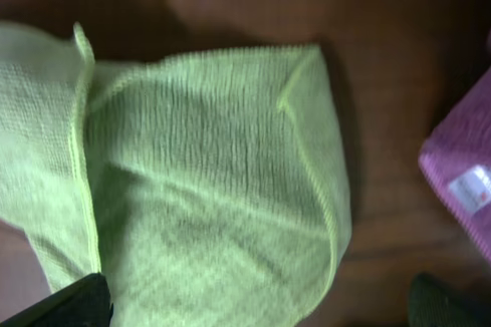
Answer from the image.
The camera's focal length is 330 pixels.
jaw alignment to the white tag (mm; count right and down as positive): 114, -2
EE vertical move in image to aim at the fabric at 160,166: up
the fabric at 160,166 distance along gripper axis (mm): 73
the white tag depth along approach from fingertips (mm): 74
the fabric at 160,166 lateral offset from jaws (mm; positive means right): -46
